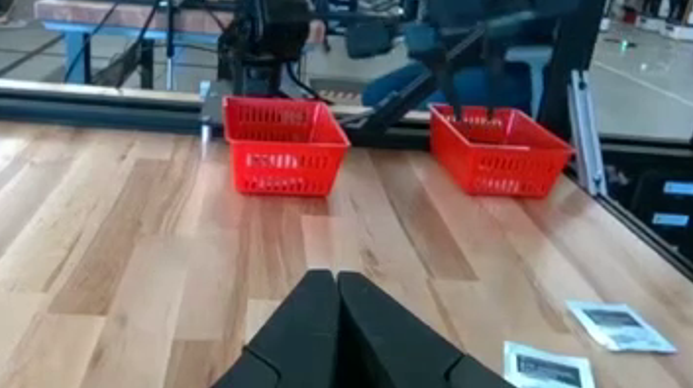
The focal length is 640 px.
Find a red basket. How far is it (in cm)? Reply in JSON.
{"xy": [266, 149], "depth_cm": 59.3}
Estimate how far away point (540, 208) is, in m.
0.630
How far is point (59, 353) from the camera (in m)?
0.373
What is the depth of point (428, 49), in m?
0.517
